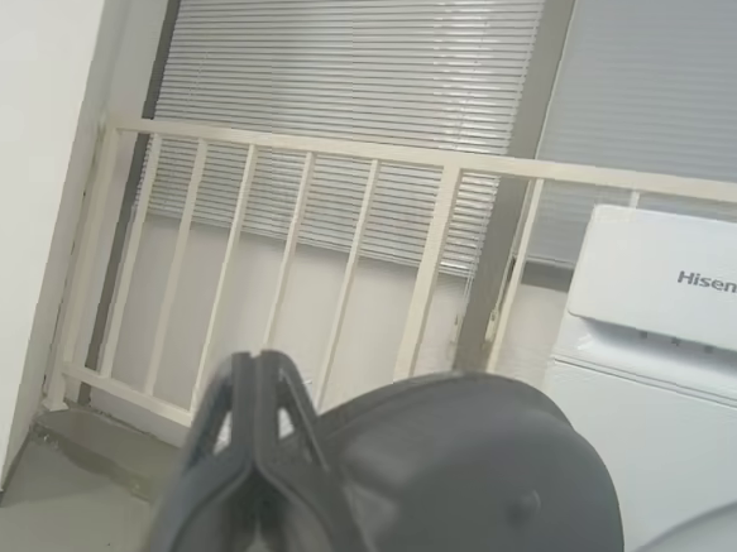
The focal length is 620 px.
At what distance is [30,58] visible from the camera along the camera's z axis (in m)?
1.128

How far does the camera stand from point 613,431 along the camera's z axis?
48.4cm

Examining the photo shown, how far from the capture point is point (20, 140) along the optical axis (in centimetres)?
114.5

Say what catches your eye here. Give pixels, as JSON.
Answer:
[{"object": "cream railing", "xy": [291, 238]}]

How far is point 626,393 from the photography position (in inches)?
18.98
